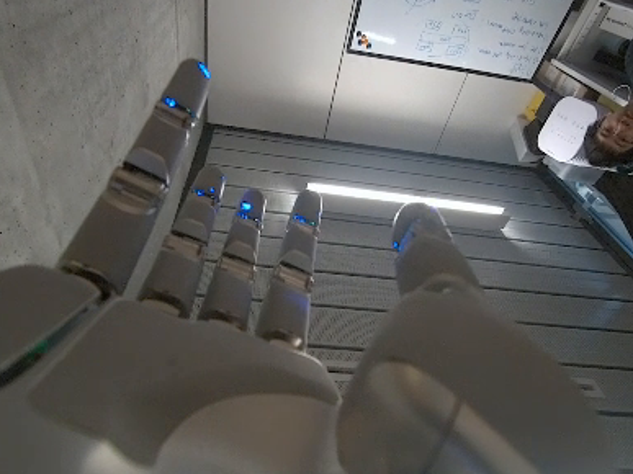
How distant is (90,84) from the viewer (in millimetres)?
764

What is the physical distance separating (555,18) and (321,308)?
76.66 inches

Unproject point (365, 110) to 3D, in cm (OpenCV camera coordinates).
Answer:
(32.6, -80.7, 253.1)

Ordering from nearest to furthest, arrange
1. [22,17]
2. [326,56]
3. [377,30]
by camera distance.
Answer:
[22,17]
[377,30]
[326,56]

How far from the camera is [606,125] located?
1.709 metres

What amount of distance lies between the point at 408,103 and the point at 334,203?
96.5 centimetres

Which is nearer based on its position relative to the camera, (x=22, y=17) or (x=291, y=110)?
(x=22, y=17)

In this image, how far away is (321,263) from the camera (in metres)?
1.783

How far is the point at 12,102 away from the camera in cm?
51.6

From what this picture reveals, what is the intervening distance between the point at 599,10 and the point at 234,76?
2.121m

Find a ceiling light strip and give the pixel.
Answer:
(403,198)

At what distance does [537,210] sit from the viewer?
2.600m

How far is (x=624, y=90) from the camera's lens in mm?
1914

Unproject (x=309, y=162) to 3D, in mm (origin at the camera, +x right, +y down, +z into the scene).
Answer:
(-54, -458, 2417)

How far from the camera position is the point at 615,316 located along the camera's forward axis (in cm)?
199.4

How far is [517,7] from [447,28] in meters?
0.367

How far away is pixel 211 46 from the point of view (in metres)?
2.203

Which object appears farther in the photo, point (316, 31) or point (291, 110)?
point (291, 110)
